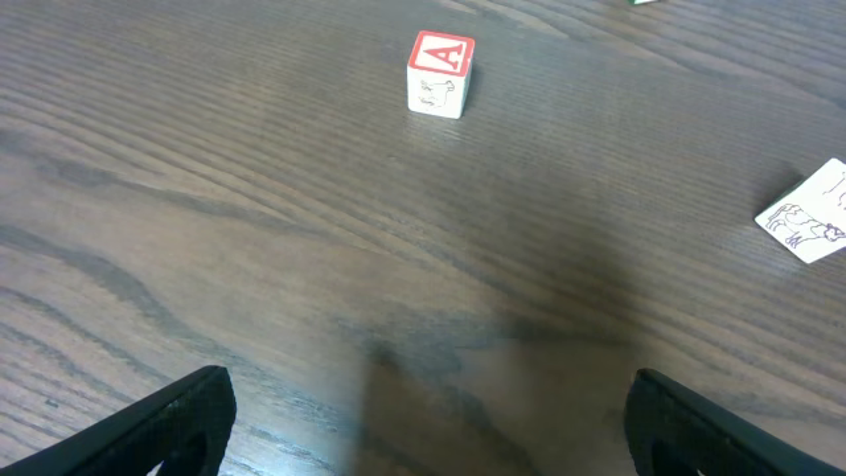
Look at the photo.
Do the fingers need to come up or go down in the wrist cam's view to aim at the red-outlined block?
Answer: Judging by the wrist camera, the tool tip reaches alignment with the red-outlined block by moving up.
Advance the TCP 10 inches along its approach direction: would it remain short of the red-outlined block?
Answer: No
